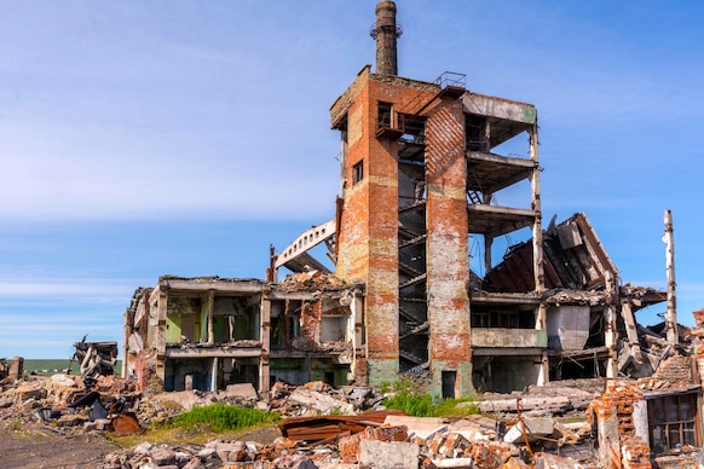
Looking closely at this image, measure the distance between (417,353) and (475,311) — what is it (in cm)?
418

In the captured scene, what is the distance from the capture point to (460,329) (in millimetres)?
29564

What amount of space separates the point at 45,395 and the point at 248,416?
33.7 ft

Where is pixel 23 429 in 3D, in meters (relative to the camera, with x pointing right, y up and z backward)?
(-10.62, -6.32, -21.55)

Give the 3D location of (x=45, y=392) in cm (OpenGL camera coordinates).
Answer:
(-1263, -650, -2747)

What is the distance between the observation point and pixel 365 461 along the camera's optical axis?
1405cm

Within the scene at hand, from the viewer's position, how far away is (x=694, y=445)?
49.8ft

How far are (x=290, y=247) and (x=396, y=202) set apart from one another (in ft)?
33.2

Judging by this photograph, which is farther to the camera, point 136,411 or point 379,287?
point 379,287

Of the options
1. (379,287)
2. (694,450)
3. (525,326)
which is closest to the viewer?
(694,450)

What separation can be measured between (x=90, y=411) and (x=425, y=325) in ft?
45.2

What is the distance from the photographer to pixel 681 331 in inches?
1320

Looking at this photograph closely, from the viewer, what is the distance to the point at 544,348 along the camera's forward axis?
3106cm

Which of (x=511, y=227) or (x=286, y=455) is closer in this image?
(x=286, y=455)

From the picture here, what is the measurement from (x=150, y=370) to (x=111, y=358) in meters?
12.5

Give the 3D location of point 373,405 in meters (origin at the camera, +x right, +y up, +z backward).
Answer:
(0.81, -6.51, -25.36)

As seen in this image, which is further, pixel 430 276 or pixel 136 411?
pixel 430 276

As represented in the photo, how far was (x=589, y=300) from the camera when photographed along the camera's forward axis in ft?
104

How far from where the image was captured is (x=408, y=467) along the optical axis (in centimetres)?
1375

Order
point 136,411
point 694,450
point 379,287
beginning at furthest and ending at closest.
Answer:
point 379,287
point 136,411
point 694,450

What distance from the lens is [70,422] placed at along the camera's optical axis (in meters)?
21.6

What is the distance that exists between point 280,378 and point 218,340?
6.60m

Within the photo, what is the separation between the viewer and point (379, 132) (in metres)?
29.1
